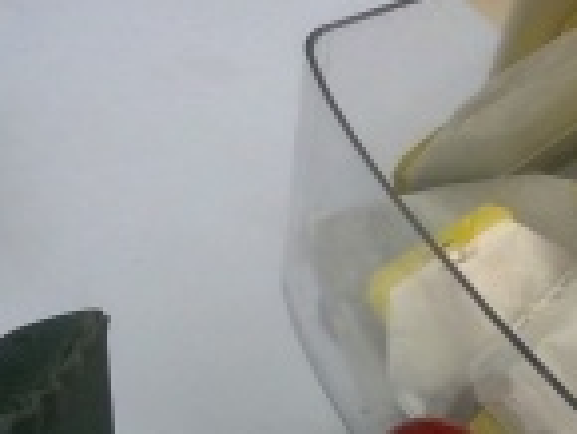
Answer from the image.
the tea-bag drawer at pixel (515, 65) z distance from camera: 163mm
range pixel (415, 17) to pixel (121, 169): 208mm
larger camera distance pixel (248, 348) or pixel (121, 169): pixel (121, 169)
